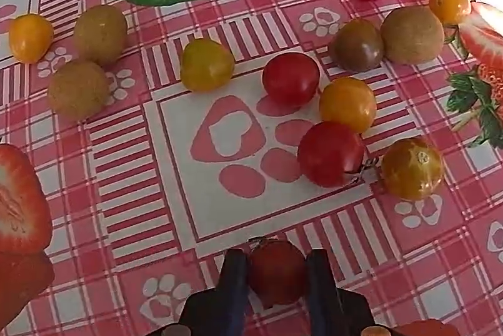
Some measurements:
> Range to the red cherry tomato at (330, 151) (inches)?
5.0
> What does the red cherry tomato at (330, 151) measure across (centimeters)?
2.2
